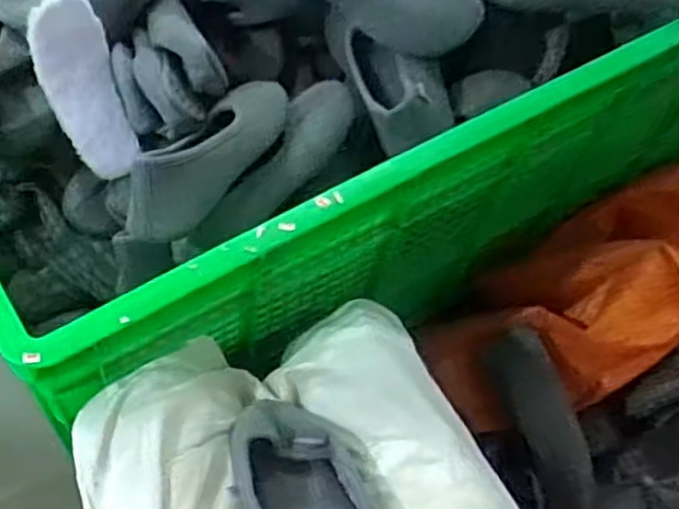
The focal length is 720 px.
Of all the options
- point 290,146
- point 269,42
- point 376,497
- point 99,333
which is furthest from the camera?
point 269,42

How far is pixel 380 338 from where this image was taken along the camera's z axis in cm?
65.2

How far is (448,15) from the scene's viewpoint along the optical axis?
776mm

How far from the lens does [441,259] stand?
2.873 feet

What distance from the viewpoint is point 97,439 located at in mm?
549

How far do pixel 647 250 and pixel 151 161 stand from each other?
578 millimetres

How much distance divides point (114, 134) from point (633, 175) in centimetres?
68.9

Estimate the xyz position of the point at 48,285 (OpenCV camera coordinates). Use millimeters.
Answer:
(-333, 35, 780)

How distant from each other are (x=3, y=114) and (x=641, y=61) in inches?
25.51

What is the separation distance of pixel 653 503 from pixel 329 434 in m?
0.53

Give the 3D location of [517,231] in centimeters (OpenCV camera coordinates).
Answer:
(19.8, -2.6, 93.1)

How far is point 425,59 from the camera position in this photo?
0.81 m

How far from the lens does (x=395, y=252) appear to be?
773 mm

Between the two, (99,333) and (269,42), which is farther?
(269,42)

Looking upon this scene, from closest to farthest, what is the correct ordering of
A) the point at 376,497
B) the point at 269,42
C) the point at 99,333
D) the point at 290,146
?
the point at 99,333 → the point at 376,497 → the point at 290,146 → the point at 269,42

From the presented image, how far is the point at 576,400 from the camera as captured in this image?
0.92 m

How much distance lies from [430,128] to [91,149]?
34.8 cm

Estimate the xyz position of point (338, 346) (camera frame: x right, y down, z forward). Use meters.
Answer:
(-0.005, 0.080, 0.641)

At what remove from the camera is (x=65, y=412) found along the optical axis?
0.60 meters

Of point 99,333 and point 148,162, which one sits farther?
point 148,162

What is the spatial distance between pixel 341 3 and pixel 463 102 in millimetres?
171

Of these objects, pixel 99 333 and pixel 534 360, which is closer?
pixel 99 333

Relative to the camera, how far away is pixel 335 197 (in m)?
0.61
